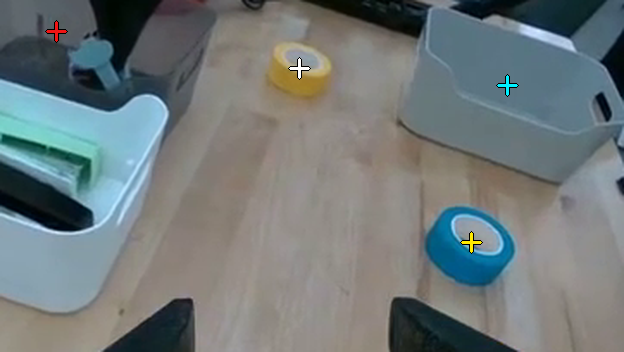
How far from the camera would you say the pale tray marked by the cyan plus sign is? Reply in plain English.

That's 63.1 centimeters.

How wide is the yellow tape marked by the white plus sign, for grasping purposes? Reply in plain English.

Probably around 6.2 centimeters.

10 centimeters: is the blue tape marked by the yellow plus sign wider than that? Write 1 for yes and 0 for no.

0

